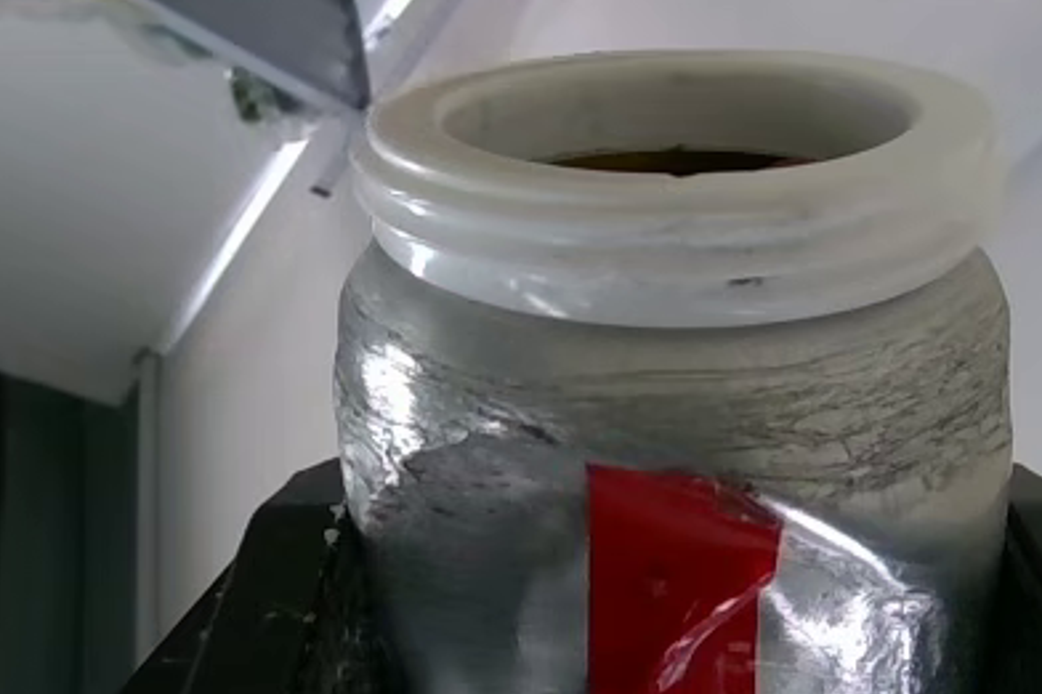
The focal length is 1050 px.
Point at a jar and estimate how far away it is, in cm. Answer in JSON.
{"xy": [774, 331], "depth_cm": 6.0}
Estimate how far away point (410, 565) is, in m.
0.071
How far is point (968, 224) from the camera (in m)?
0.063
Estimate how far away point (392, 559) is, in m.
0.072
